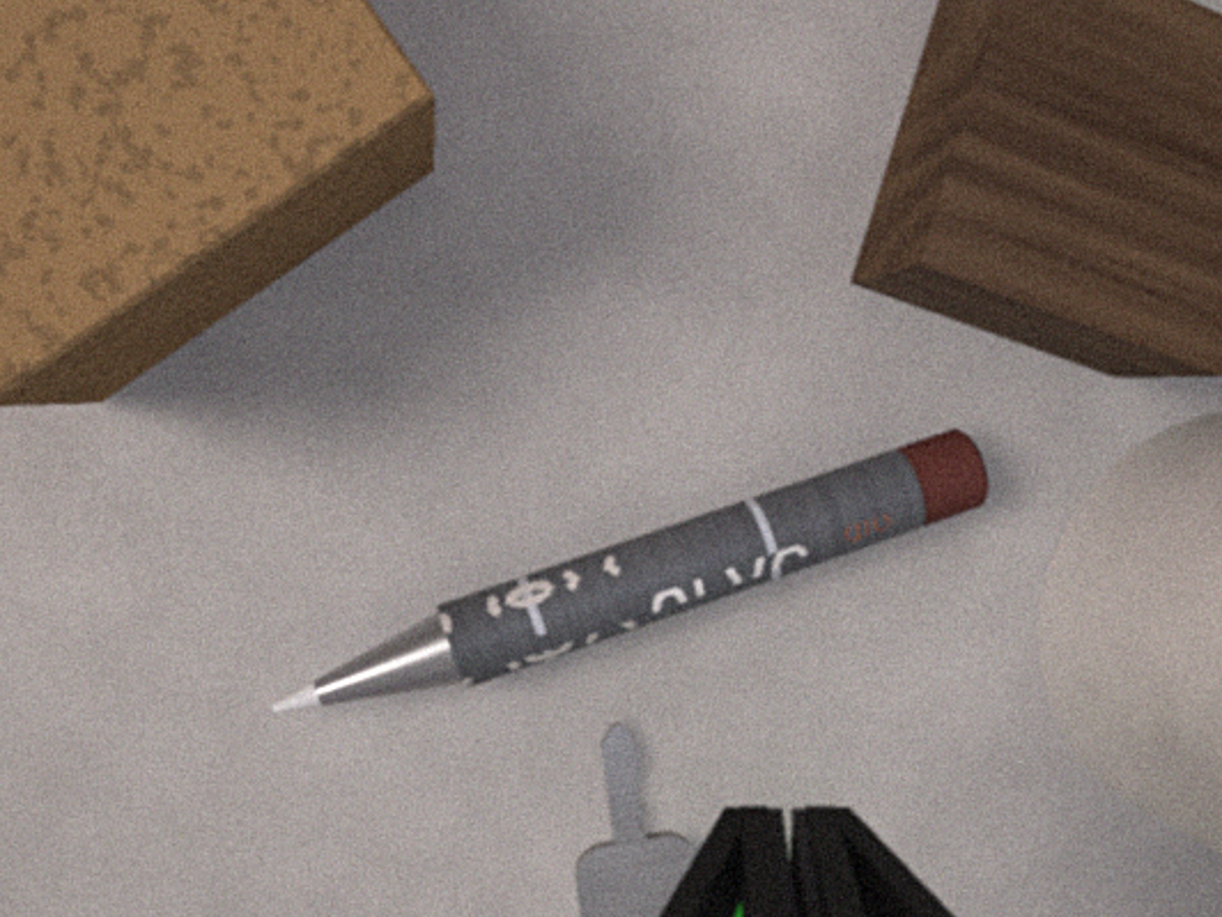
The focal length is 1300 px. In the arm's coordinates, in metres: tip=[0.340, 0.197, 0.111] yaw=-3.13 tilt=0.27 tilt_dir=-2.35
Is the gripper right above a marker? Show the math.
Marker: at (664, 573)
Spot straight below the gripper: (634, 646)
Offset right in the picture ≈ 0.003 m
Offset up in the picture ≈ 0.016 m
Picture right, in the arm's axes = (cos(yaw), sin(yaw)) = (cos(-3.13), sin(-3.13)) = (-1.000, -0.012)
Picture up, in the arm's axes = (-sin(yaw), cos(yaw)) = (0.012, -1.000)
Move = offset right * picture right + offset up * picture up = 0.003 * (-1.000, -0.012) + 0.016 * (0.012, -1.000) = (-0.003, -0.016) m
Target = tip + move = (0.340, 0.197) + (-0.003, -0.016) = (0.337, 0.181) m
Distance to move = sqrt((-0.003)^2 + (-0.016)^2) = 0.016 m
Lined up (within 0.02 m)? 0.016 < 0.02, so yes
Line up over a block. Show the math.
Block: at (1092, 175)
Spot straight below the gripper: (634, 646)
Offset right in the picture ≈ 0.071 m
Offset up in the picture ≈ 0.083 m
Picture right, in the arm's axes = (cos(yaw), sin(yaw)) = (cos(-3.13), sin(-3.13)) = (-1.000, -0.012)
Picture up, in the arm's axes = (-sin(yaw), cos(yaw)) = (0.012, -1.000)
Move = offset right * picture right + offset up * picture up = 0.071 * (-1.000, -0.012) + 0.083 * (0.012, -1.000) = (-0.070, -0.084) m
Target = tip + move = (0.340, 0.197) + (-0.070, -0.084) = (0.270, 0.113) m
Distance to move = sqrt((-0.070)^2 + (-0.084)^2) = 0.109 m
Lined up before moving (within 0.02 m)? 0.109 >= 0.02, so no
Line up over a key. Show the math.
Key: at (625, 862)
Spot straight below the gripper: (634, 646)
Offset right in the picture ≈ -0.001 m
Offset up in the picture ≈ -0.040 m
Picture right, in the arm's axes = (cos(yaw), sin(yaw)) = (cos(-3.13), sin(-3.13)) = (-1.000, -0.012)
Picture up, in the arm's axes = (-sin(yaw), cos(yaw)) = (0.012, -1.000)
Move = offset right * picture right + offset up * picture up = -0.001 * (-1.000, -0.012) + (-0.040) * (0.012, -1.000) = (0.001, 0.040) m
Target = tip + move = (0.340, 0.197) + (0.001, 0.040) = (0.341, 0.237) m
Distance to move = sqrt(0.001^2 + 0.040^2) = 0.040 m
Lined up before moving (within 0.02 m)? 0.040 >= 0.02, so no
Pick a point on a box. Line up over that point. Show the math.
Box: at (161, 171)
Spot straight below the gripper: (634, 646)
Offset right in the picture ≈ -0.068 m
Offset up in the picture ≈ 0.075 m
Picture right, in the arm's axes = (cos(yaw), sin(yaw)) = (cos(-3.13), sin(-3.13)) = (-1.000, -0.012)
Picture up, in the arm's axes = (-sin(yaw), cos(yaw)) = (0.012, -1.000)
Move = offset right * picture right + offset up * picture up = -0.068 * (-1.000, -0.012) + 0.075 * (0.012, -1.000) = (0.069, -0.074) m
Target = tip + move = (0.340, 0.197) + (0.069, -0.074) = (0.409, 0.123) m
Distance to move = sqrt(0.069^2 + (-0.074)^2) = 0.101 m
Lined up before moving (within 0.02 m)? 0.101 >= 0.02, so no
